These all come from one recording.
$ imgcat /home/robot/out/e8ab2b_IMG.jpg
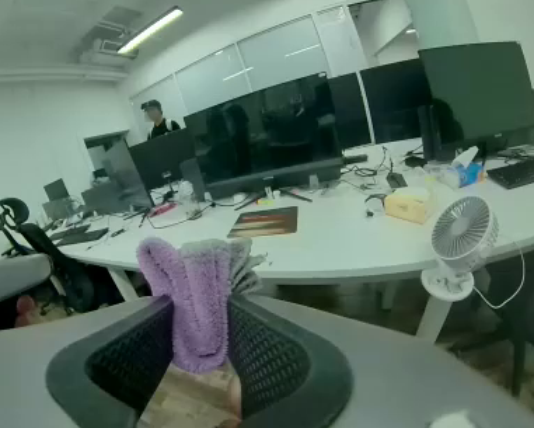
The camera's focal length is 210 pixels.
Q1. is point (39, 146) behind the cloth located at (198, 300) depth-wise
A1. Yes.

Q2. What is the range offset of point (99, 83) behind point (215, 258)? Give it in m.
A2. 2.59 m.

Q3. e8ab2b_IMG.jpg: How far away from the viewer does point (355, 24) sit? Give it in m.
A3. 2.41 m.

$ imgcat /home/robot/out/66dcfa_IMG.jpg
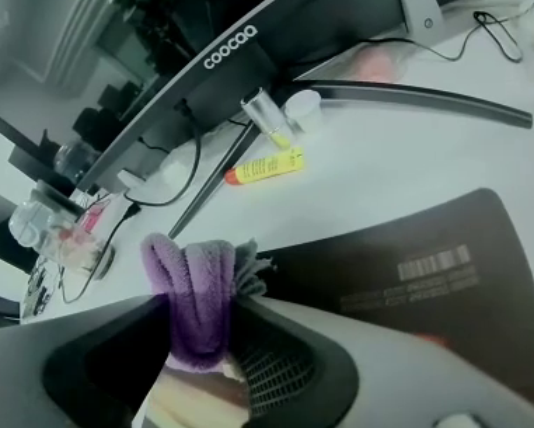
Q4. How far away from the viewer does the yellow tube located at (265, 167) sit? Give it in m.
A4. 0.20 m.

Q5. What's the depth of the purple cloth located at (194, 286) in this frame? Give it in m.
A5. 0.10 m.

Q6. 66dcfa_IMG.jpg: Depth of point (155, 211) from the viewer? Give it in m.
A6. 0.30 m.

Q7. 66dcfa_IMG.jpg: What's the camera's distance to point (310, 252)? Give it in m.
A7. 0.14 m.

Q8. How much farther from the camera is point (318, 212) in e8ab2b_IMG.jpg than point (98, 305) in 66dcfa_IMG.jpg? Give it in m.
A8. 0.52 m.

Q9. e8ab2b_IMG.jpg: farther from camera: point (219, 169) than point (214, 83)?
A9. No.

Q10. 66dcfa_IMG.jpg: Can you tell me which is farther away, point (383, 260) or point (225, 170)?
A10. Point (225, 170).

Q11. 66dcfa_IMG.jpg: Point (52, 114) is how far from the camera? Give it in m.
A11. 0.13 m.

